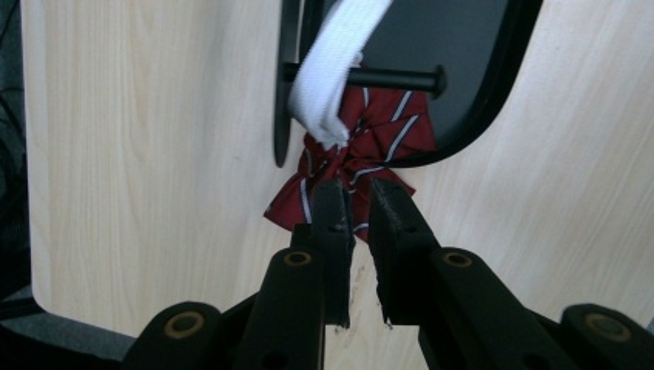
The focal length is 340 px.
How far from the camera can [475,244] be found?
0.970 feet

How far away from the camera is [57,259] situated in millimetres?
352

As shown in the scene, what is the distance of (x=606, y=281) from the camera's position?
0.29 meters

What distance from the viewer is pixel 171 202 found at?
1.042ft

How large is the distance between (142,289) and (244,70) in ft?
0.83

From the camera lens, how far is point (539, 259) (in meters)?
0.29

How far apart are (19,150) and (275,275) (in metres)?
1.64

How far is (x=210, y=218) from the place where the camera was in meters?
0.32

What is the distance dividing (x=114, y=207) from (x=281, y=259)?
12.71 inches

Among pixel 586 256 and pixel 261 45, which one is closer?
pixel 261 45

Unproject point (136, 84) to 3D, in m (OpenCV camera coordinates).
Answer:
(-0.164, -0.087, 0.288)

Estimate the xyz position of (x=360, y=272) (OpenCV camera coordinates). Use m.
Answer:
(0.033, 0.083, 0.317)

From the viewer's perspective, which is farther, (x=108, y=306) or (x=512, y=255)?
(x=108, y=306)

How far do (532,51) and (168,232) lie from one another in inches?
13.82

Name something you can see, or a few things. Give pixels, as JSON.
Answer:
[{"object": "white strap", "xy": [332, 77]}]

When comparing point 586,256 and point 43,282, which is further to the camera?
point 43,282

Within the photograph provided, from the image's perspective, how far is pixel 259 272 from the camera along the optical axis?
329 mm

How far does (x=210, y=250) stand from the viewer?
12.93 inches
